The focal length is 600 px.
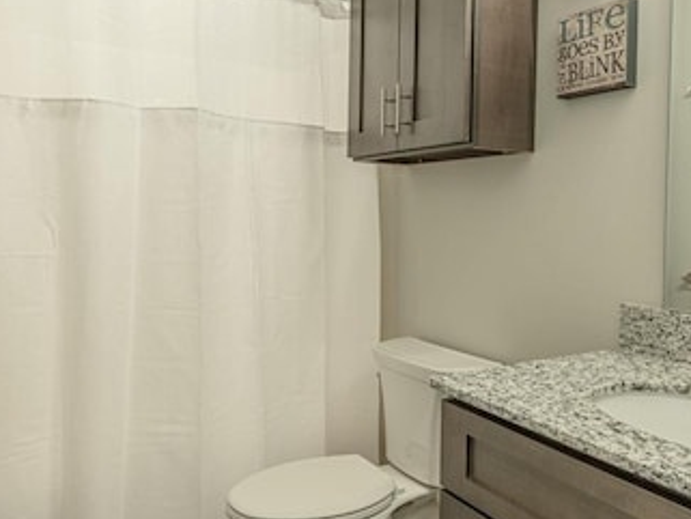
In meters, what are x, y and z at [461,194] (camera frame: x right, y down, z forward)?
(0.36, -0.20, 1.83)

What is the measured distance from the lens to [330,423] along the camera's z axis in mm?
2220

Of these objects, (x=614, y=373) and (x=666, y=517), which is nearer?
(x=666, y=517)

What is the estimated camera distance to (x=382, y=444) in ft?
7.49

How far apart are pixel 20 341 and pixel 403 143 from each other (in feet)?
3.91

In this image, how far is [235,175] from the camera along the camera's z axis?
192 cm

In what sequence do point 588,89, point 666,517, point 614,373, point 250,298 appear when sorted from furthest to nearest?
point 250,298
point 588,89
point 614,373
point 666,517

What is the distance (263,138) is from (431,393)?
972 millimetres

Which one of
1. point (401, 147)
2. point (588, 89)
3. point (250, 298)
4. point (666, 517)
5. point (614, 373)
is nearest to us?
point (666, 517)

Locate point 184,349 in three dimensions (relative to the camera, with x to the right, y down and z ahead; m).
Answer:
(-0.50, 0.27, 1.88)

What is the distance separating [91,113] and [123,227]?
1.11ft

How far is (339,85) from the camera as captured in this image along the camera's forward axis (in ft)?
6.87

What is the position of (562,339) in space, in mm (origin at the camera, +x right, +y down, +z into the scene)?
(555, 199, 1527)

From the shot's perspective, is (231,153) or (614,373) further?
(231,153)

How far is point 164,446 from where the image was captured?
1.87m

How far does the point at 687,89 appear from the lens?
4.03 ft

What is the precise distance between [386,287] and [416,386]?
0.59 metres

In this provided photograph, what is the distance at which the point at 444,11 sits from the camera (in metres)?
1.47

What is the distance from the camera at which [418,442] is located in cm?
174

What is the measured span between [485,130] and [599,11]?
37 cm

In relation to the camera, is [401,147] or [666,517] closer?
[666,517]

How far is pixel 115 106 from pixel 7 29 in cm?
33

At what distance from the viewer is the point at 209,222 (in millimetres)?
1901
